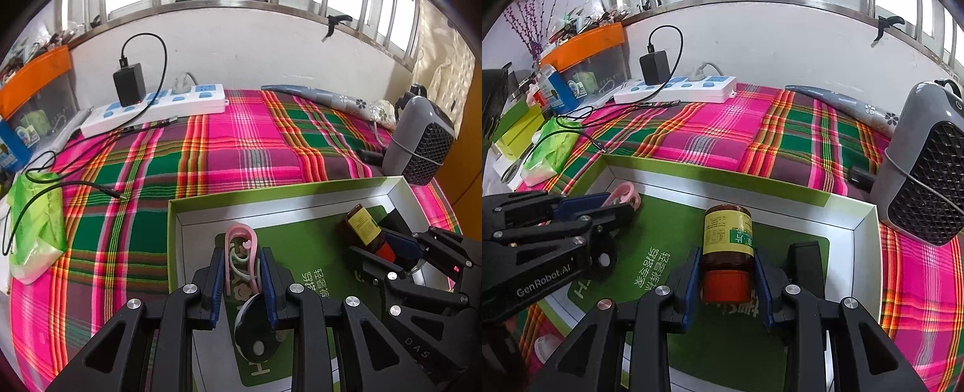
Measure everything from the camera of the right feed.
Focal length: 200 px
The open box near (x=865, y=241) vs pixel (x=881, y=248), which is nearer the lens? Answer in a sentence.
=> Between the open box near (x=865, y=241) and pixel (x=881, y=248), the one closer to the camera is pixel (x=881, y=248).
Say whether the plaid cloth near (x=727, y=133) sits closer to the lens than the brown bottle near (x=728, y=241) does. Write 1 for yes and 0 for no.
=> 0
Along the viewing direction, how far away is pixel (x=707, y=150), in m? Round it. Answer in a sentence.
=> The range from the camera to pixel (x=707, y=150) is 0.20 metres.
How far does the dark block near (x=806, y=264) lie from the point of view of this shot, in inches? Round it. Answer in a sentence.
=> The camera is separated from the dark block near (x=806, y=264) by 4 inches.
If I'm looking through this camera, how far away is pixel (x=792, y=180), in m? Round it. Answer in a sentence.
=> Pixel (x=792, y=180) lies at roughly 0.17 metres from the camera.
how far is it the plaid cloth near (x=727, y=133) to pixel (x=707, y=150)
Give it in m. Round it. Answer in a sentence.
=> The distance from the plaid cloth near (x=727, y=133) to pixel (x=707, y=150) is 0.04 metres.
